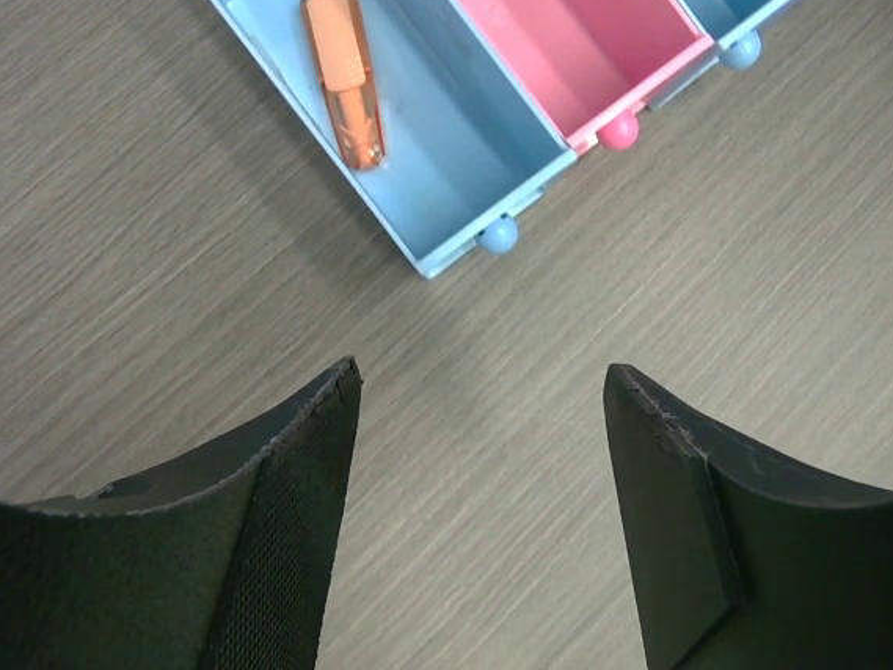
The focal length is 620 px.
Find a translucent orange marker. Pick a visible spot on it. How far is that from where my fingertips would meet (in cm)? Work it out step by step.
Where the fingertips would meet: pixel (488, 372), depth ≈ 14.9 cm
Translucent orange marker: pixel (331, 10), depth ≈ 27.9 cm
Ahead = object depth - fingertip depth = 27.9 - 14.9 = 13.0 cm
Right of the fingertips ≈ -7.4 cm
Down from the fingertips ≈ -14.9 cm
Total distance = √(ahead² + right² + down²) = √(13.0² + (-7.4)² + (-14.9)²) = 21.1 cm
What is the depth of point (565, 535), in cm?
30.4
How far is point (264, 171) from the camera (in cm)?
29.3
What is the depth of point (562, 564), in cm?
30.3
